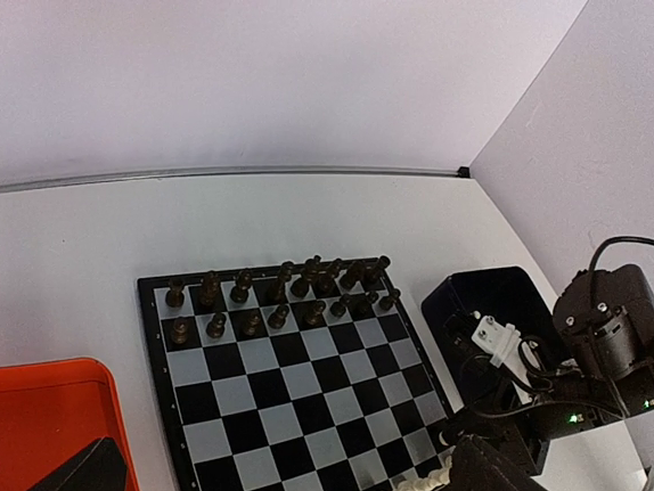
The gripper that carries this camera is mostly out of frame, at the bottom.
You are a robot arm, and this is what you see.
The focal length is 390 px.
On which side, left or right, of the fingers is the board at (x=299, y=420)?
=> From the hand's current position, the board at (x=299, y=420) is to the right.
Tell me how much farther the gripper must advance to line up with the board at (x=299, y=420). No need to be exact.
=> Along where the gripper points, the separation between its tips and the board at (x=299, y=420) is 17 centimetres.
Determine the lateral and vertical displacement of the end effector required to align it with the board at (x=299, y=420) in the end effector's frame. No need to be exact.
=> Aligning the claw with the board at (x=299, y=420) in gripper coordinates takes 1 centimetre to the right and 16 centimetres down.
